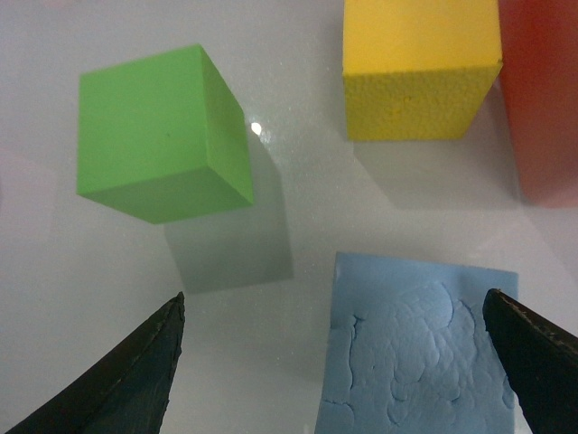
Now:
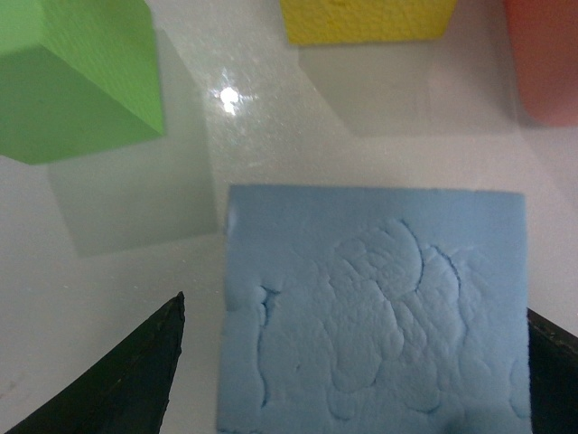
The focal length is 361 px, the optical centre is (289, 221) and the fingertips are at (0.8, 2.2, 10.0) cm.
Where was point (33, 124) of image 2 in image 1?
[175, 203]
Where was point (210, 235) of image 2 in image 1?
[289, 280]
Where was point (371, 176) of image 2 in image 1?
[410, 239]
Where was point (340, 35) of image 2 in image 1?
[387, 137]
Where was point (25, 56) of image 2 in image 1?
[193, 172]
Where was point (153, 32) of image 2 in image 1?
[245, 126]
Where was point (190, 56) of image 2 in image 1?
[271, 145]
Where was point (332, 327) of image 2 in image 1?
[396, 344]
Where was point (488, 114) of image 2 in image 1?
[497, 194]
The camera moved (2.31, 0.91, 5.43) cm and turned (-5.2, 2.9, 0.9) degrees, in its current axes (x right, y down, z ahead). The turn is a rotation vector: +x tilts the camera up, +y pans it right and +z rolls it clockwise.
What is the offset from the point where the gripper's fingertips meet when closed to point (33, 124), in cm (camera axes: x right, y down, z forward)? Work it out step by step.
In image 1: (175, 203)
Lens distortion: small
Without the rotation = (175, 203) rotated by (5.2, -2.9, -0.9) degrees = (153, 171)
Disparity in x = 153 - 33 = 120 px
Pixels from centre = 153 - 289 = -136 px
Depth = (focal length * move right - pixels from centre * move ahead) / disparity = (361 * 2.31 - (-136) * 5.43) / 120 = (833.91 - (-738.48)) / 120 = 1572.39 / 120 = 13.1 cm
Right of the camera = (x - centre x) * depth / focal length = (33 - 289) * 13.1 / 361 = -9.3 cm
Down from the camera = (y - centre y) * depth / focal length = (124 - 221) * 13.1 / 361 = -3.5 cm
From the fingertips = (right, down, depth) - fingertips = (-9.3, -3.5, 13.1) - (0.8, 2.2, 10.0) = (-10.1, -5.7, 3.1) cm
Would the fingertips close on that exact spot? no
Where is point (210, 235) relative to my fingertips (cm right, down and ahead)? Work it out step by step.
In image 1: (289, 280)
Lens distortion: small
Without the rotation = (289, 280) rotated by (5.2, -2.9, -0.9) degrees = (271, 247)
Disparity in x = 271 - 210 = 61 px
Pixels from centre = 271 - 289 = -18 px
Depth = (focal length * move right - pixels from centre * move ahead) / disparity = (361 * 2.31 - (-18) * 5.43) / 61 = (833.91 - (-97.74)) / 61 = 931.65 / 61 = 15.3 cm
Right of the camera = (x - centre x) * depth / focal length = (210 - 289) * 15.3 / 361 = -3.3 cm
Down from the camera = (y - centre y) * depth / focal length = (235 - 221) * 15.3 / 361 = 0.6 cm
From the fingertips = (right, down, depth) - fingertips = (-3.3, 0.6, 15.3) - (0.8, 2.2, 10.0) = (-4.1, -1.6, 5.3) cm
Would the fingertips close on that exact spot? no
